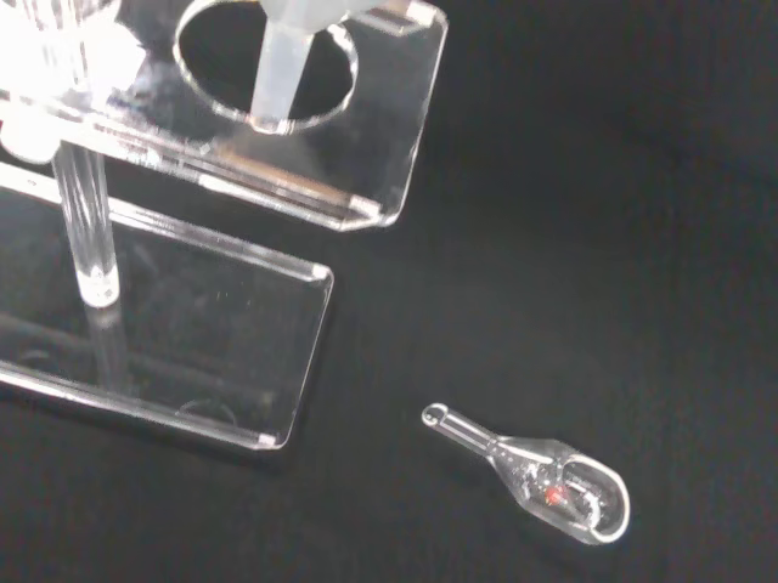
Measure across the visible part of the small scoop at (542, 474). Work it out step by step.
Actual size ≈ 10.9 cm
Edges: (425, 407), (627, 524)
Size in pixels = √((627 - 425)² + (524 - 407)²) = 233 px
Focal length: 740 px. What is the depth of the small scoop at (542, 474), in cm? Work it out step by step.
Depth = focal length · actual size / size in pixels = 740 · 10.9 / 233 = 34.6 cm
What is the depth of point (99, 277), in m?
0.32
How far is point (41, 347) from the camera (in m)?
0.33
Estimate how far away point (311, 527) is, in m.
0.33
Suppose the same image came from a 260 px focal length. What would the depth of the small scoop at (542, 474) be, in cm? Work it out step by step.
Depth = focal length · actual size / size in pixels = 260 · 10.9 / 233 = 12.2 cm
